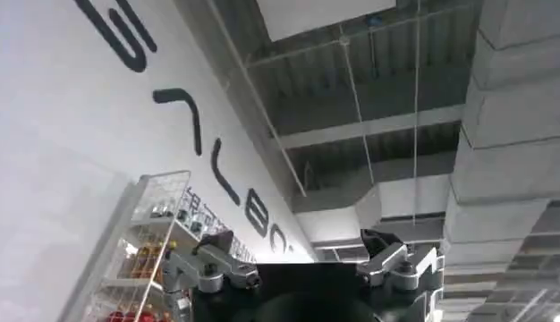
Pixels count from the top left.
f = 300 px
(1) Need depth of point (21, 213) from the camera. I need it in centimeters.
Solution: Approx. 76.2 centimeters.
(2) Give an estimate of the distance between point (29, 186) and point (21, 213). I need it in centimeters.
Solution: Approx. 7.1 centimeters.
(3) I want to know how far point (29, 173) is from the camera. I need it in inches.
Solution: Approx. 31.2 inches.
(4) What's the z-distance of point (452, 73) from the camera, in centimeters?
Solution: Approx. 217.6 centimeters.
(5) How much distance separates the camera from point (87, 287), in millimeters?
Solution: Approx. 880 millimeters.
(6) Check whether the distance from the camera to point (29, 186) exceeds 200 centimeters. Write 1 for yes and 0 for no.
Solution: 0
